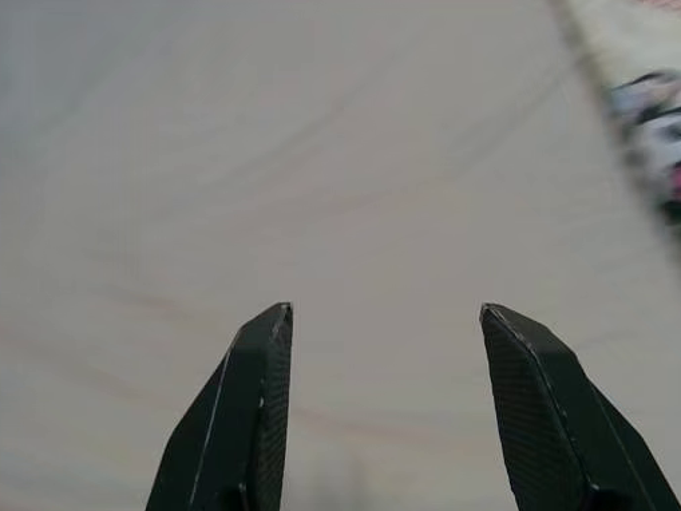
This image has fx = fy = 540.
Question: What's the distance from my viewpoint to pixel (432, 218)? (in centimetres) Round it.
Answer: 52

Question: Is it pixel (518, 145) or pixel (23, 0) that's closer to the camera?
Answer: pixel (518, 145)

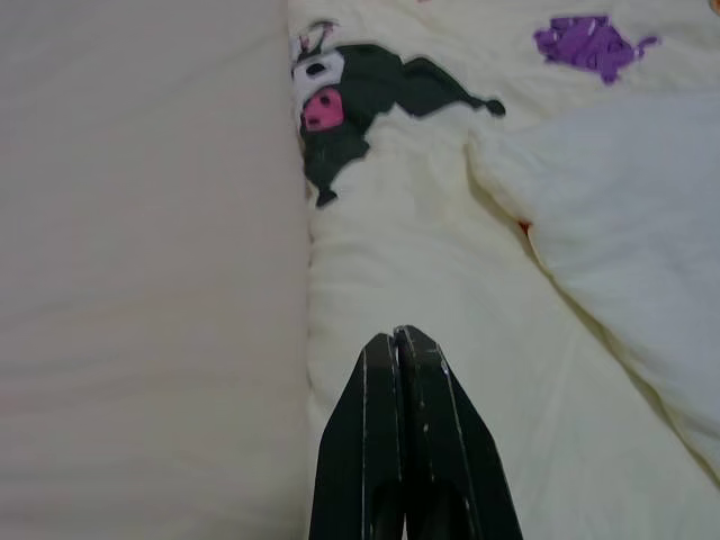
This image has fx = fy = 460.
Question: What's the distance from my viewpoint to pixel (86, 444)? (in centimetres) Round it.
Answer: 25

Question: Is it pixel (700, 172) or pixel (287, 488) that's closer to the camera?
Answer: pixel (287, 488)

